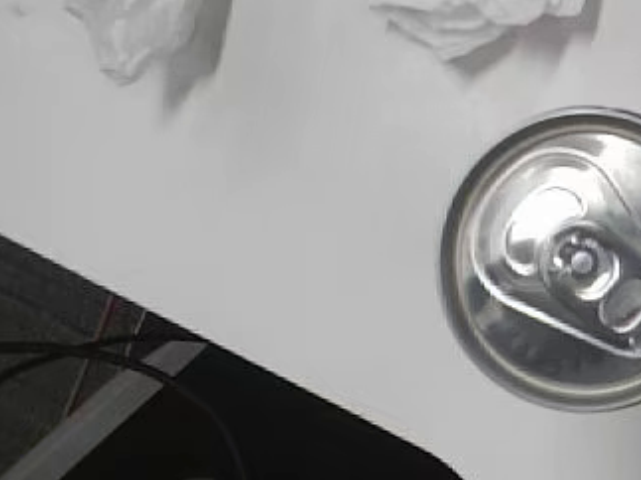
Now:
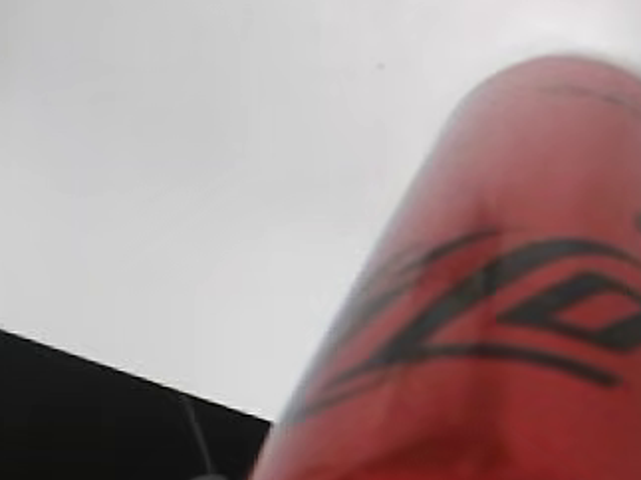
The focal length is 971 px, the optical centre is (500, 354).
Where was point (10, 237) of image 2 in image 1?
[236, 266]
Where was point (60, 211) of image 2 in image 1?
[279, 249]
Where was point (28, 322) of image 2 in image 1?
[224, 334]
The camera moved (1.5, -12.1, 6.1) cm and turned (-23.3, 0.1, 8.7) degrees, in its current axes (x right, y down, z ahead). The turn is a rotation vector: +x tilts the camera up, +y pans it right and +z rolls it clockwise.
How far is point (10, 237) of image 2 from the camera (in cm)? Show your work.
In image 1: (236, 266)
Lens distortion: small
Corrected for the turn = (236, 266) rotated by (23.3, -0.1, -8.7) degrees = (157, -121)
Disparity in y = -121 − 237 = -358 px
Pixels from centre = -121 − 354 = -475 px
Depth = (focal length × move down − pixels from centre × move ahead) ÷ disparity = (971 × (-12.1) − (-475) × 6.1) ÷ (-358) = (-11749.1 − (-2897.5)) ÷ (-358) = -8851.6 ÷ (-358) = 24.7 cm
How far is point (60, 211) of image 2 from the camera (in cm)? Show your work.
In image 1: (279, 249)
Lens distortion: small
Corrected for the turn = (279, 249) rotated by (23.3, -0.1, -8.7) degrees = (200, -150)
Disparity in y = -150 − 211 = -361 px
Pixels from centre = -150 − 354 = -504 px
Depth = (focal length × move down − pixels from centre × move ahead) ÷ disparity = (971 × (-12.1) − (-504) × 6.1) ÷ (-361) = (-11749.1 − (-3074.4)) ÷ (-361) = -8674.7 ÷ (-361) = 24.0 cm
